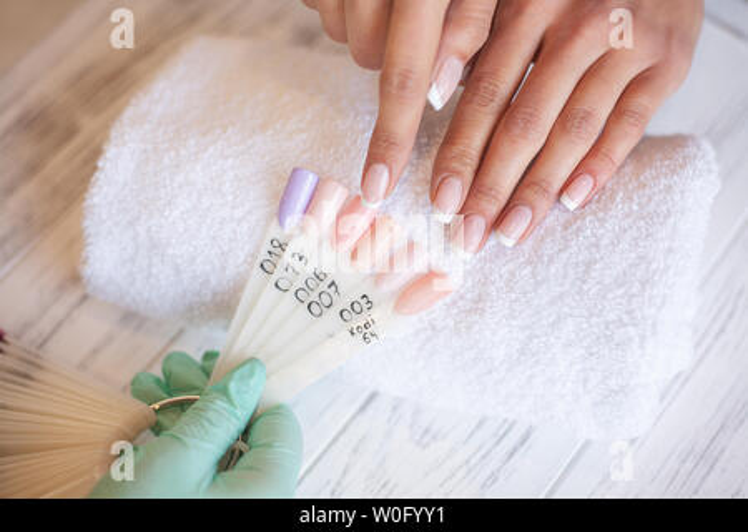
distance from camera to the green latex glove at pixel (211, 443)? Answer in centimeters.
33.6
Estimate depth: the folded towel at pixel (507, 303). Answer in centimeters.
35.7
how long the folded towel at pixel (507, 303) in real life
Answer in centimeters.
26.0
